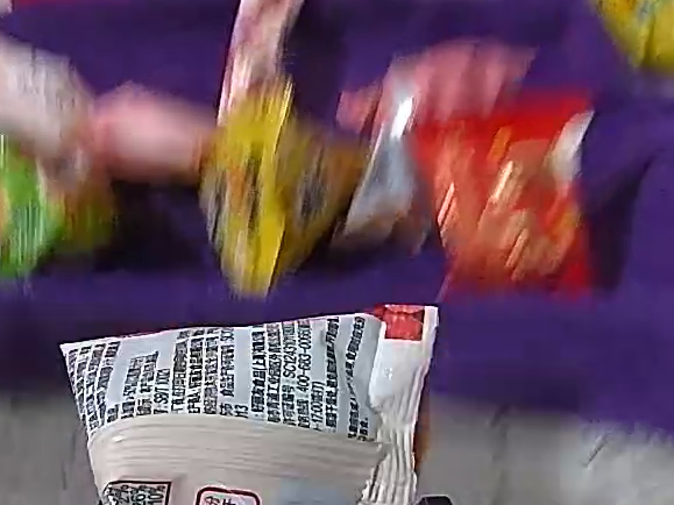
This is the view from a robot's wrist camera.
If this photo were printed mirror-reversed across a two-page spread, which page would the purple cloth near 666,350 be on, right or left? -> left
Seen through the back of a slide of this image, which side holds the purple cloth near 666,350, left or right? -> left
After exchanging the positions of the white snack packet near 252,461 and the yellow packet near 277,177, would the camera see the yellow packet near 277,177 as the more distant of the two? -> no
